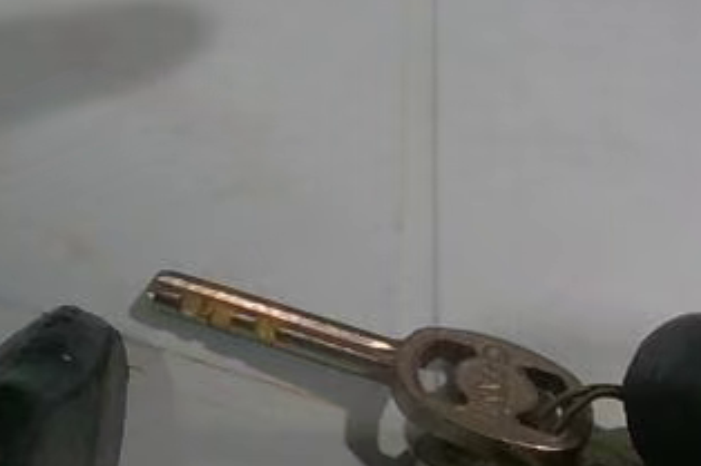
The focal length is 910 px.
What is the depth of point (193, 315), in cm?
12.3
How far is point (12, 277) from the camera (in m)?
0.117
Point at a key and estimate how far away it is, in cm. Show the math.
Pixel: (467, 389)
Edge pixels: (182, 275), (587, 436)
Size in the image = √((587 − 182)² + (436 − 275)²) = 436 px
True size ≈ 5.5 cm
Depth = focal length × true size / size in the image = 910 × 5.5 / 436 = 11.5 cm
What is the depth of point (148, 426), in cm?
11.1
